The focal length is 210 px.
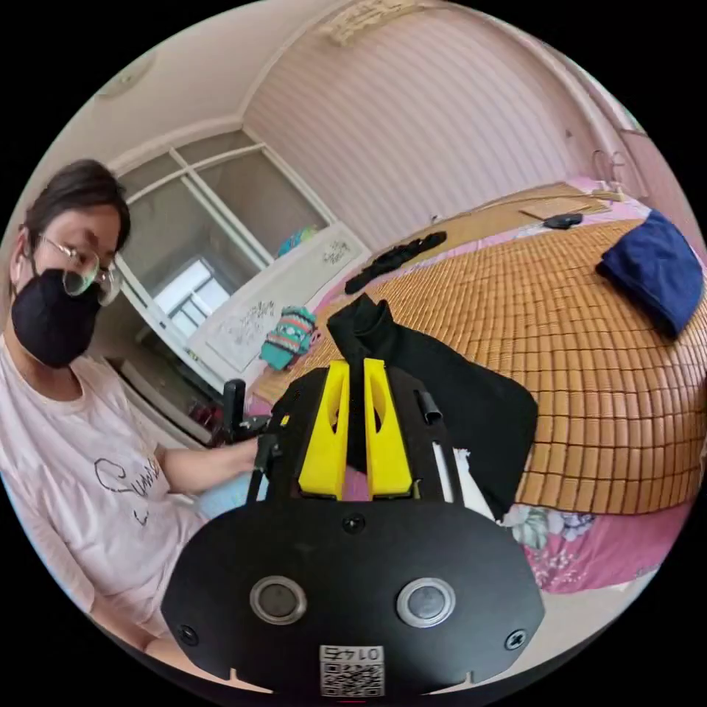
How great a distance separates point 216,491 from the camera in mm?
393

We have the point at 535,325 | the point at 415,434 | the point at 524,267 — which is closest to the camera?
the point at 415,434

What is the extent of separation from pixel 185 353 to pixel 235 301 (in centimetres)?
54.8

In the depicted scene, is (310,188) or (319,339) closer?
(319,339)

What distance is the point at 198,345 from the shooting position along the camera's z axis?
1.241 m

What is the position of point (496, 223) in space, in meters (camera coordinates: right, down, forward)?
(0.736, -0.724, 0.796)

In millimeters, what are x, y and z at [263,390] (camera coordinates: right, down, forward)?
(-556, 173, 1145)

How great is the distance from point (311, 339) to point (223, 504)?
83.1cm

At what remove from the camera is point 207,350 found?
4.185 ft

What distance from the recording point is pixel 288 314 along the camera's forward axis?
1.041m

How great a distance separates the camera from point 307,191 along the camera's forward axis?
6.202 ft

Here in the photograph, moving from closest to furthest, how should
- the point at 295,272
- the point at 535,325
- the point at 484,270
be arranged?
the point at 535,325, the point at 484,270, the point at 295,272

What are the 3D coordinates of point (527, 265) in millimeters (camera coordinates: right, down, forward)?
(512, -287, 454)

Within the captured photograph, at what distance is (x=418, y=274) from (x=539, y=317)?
676 mm

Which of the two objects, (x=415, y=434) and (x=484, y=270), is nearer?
(x=415, y=434)

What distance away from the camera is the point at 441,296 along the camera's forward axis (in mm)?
646

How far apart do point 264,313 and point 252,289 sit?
217 mm

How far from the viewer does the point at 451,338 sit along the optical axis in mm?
482

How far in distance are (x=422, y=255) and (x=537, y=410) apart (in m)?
1.150

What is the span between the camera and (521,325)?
1.171ft

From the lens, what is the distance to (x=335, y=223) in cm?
200.7

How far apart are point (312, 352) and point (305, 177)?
224.3cm

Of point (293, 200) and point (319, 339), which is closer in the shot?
point (319, 339)
